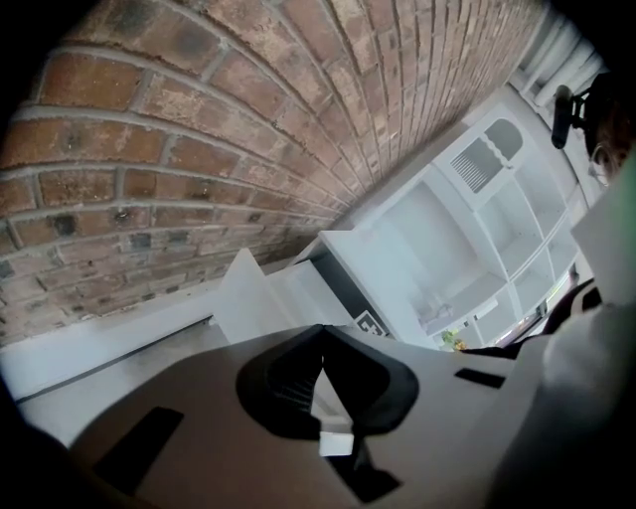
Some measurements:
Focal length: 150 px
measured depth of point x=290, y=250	821 mm
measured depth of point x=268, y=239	537 mm
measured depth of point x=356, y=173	523 mm
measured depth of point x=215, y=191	227 mm
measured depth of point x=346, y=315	484 mm
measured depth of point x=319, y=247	516 mm
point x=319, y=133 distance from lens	261 mm
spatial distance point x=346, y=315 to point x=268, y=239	388 mm
